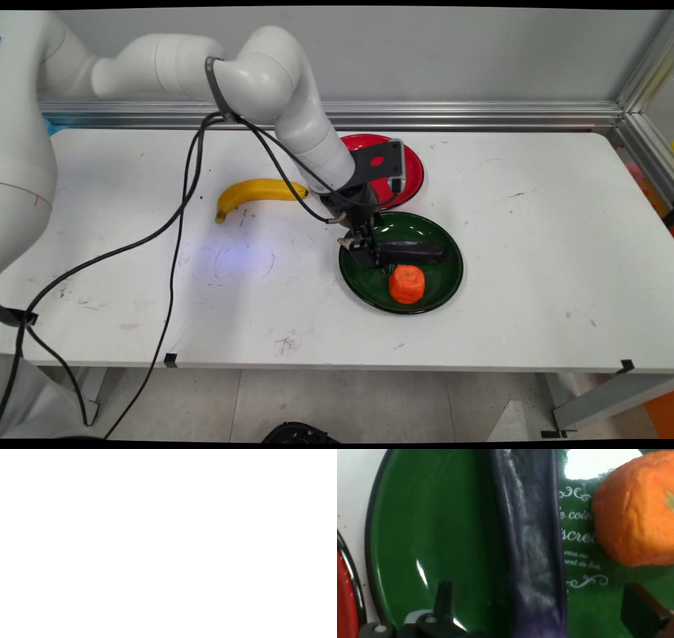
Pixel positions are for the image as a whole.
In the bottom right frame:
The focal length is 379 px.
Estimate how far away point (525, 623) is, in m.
0.196
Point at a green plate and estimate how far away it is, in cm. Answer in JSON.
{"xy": [428, 518], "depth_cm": 23.4}
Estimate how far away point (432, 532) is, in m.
0.234
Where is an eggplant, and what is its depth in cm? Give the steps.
Location: (528, 518)
Edges: (504, 525), (559, 519)
Apparent span = sqrt((559 - 504)^2 + (525 - 519)^2) = 55 px
Real span: about 3.0 cm
Distance = focal length * real span / apparent span = 379 * 3.0 / 55 = 20.7 cm
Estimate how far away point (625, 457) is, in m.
0.243
